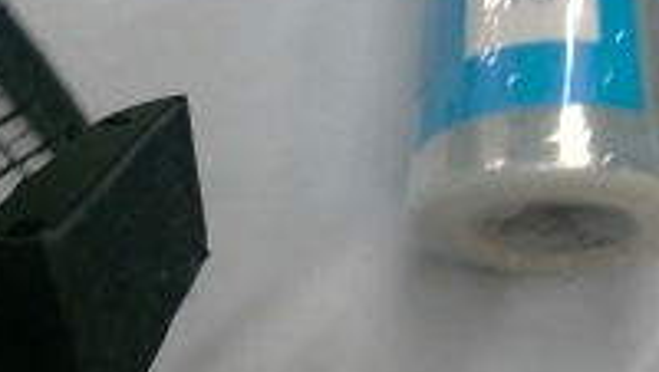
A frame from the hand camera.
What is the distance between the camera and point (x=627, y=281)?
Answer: 0.175 meters
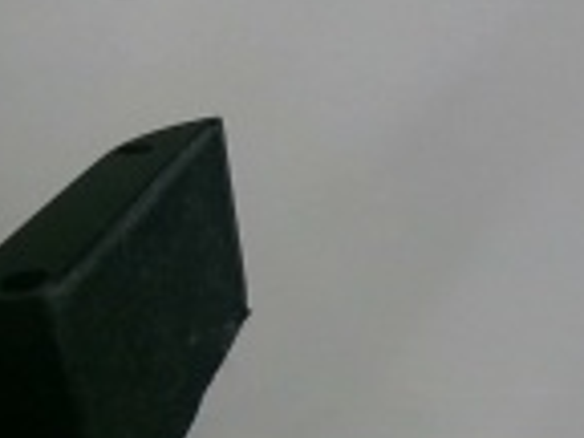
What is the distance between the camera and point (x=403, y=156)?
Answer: 0.267 meters
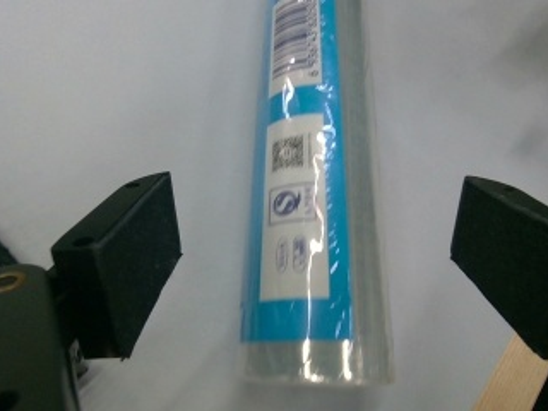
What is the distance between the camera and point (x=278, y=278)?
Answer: 0.133 meters
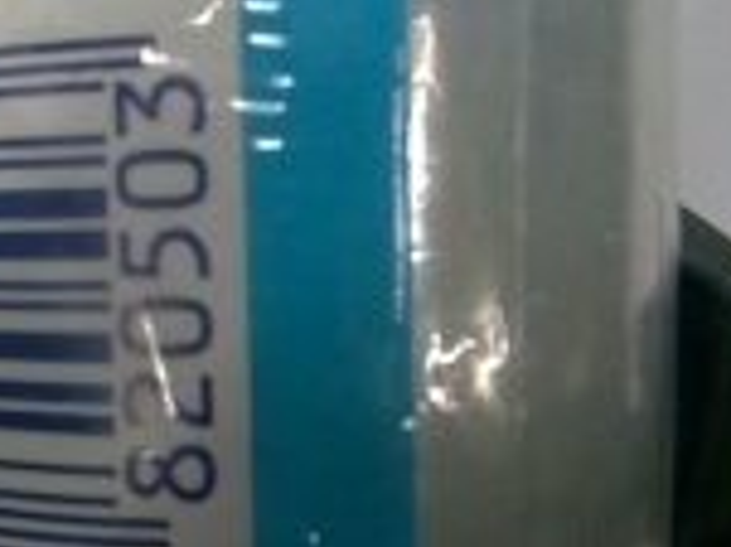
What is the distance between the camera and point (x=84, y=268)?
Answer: 0.053 meters
